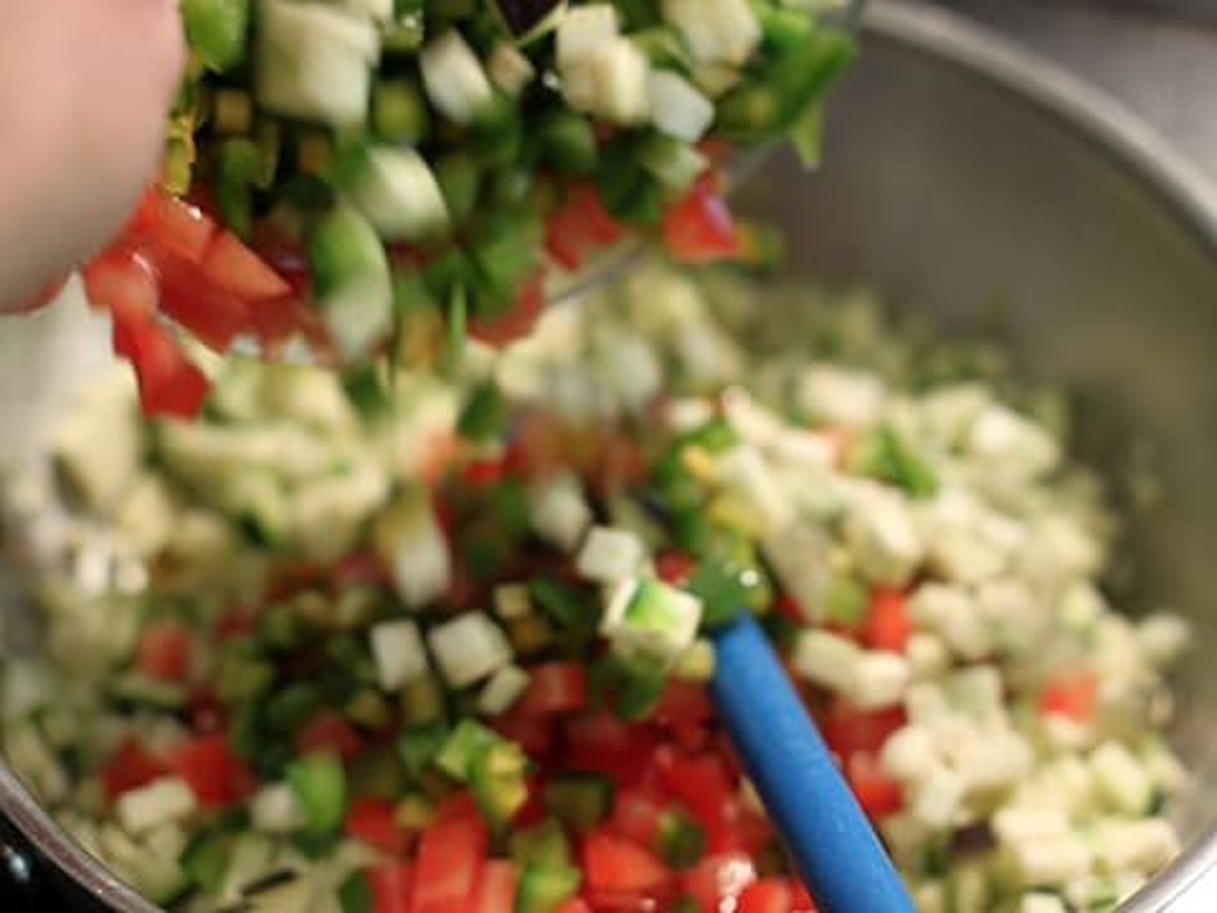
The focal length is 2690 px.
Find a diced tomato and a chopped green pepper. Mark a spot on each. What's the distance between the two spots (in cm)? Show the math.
Diced tomato: pixel (160, 366), depth: about 39.4 cm
Chopped green pepper: pixel (318, 792), depth: about 43.2 cm
Offset across the image: about 7.0 cm
Depth offset = 43.2 - 39.4 = 3.8 cm
Straight-line distance = sqrt(offset across the image^2 + depth offset^2) = sqrt(7.0^2 + 3.8^2) = 8.0 cm
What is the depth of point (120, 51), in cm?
30.5
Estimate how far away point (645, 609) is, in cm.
43.1
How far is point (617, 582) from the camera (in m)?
0.45
